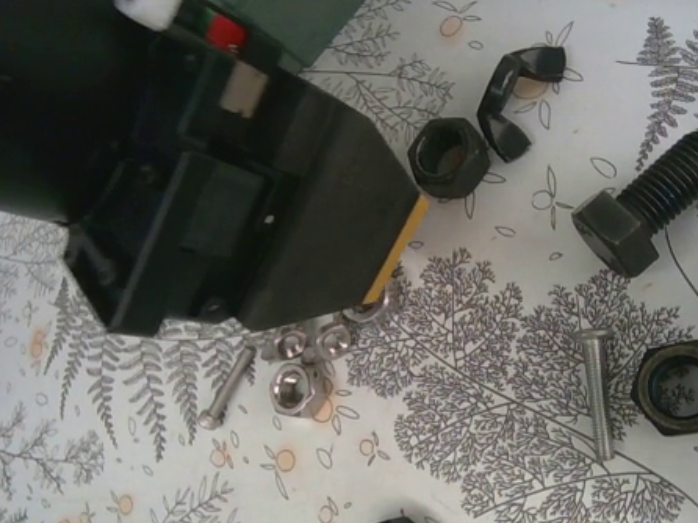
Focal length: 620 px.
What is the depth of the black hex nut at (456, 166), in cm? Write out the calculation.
Actual size ≈ 2.6 cm
Edge pixels: (421, 131), (476, 186)
Size in pixels = √((476 - 421)² + (186 - 131)²) = 78 px
Depth = focal length · actual size / size in pixels = 620 · 2.6 / 78 = 20.7 cm
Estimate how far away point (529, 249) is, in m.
0.196
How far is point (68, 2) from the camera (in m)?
0.112
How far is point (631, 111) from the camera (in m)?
0.188
